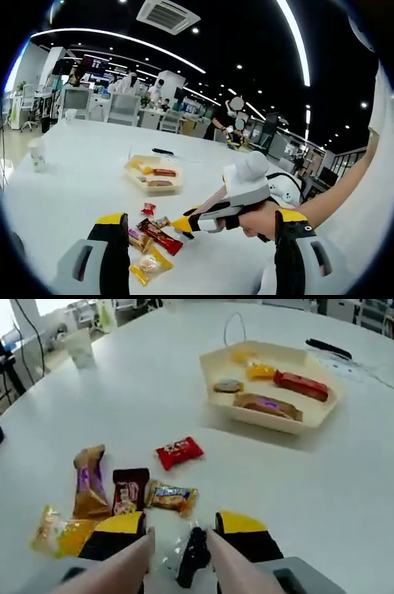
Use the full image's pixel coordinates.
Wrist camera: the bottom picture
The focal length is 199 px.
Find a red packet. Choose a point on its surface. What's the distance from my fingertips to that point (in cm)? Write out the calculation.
Where the fingertips would meet: at (197, 502), depth ~ 12.8 cm
Red packet: at (179, 452), depth ~ 18.7 cm
Forward = object depth - fingertip depth = 18.7 - 12.8 = 5.9 cm
Right of the fingertips ~ -1.3 cm
Down from the fingertips ~ -2.5 cm
Straight-line distance = sqrt(forward**2 + right**2 + down**2) = sqrt(5.9**2 + (-1.3)**2 + (-2.5)**2) = 6.5 cm
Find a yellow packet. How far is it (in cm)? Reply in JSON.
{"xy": [59, 534], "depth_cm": 12.5}
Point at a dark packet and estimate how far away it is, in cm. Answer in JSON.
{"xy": [129, 489], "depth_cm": 16.4}
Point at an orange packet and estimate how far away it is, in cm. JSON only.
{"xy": [172, 496], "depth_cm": 15.9}
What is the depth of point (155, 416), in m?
0.25
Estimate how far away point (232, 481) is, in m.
0.17
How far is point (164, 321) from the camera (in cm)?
63.2
